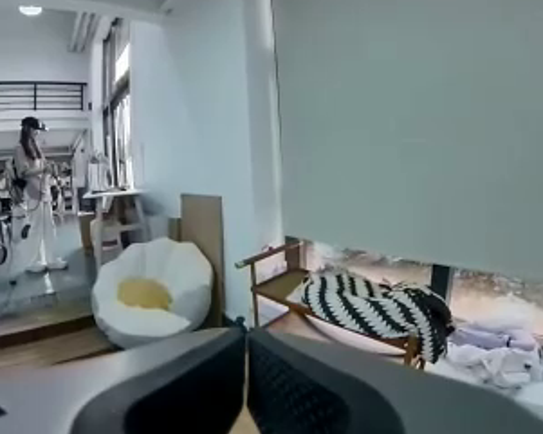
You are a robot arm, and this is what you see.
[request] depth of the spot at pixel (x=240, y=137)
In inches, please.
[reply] about 57.9in
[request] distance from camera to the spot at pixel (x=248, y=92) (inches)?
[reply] about 54.3in
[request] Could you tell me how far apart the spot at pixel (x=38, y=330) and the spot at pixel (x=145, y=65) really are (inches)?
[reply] about 99.7in
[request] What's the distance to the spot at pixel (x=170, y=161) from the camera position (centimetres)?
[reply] about 219.8cm
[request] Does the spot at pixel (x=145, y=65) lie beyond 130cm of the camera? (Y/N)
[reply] Y
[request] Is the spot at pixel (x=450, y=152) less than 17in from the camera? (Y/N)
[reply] N
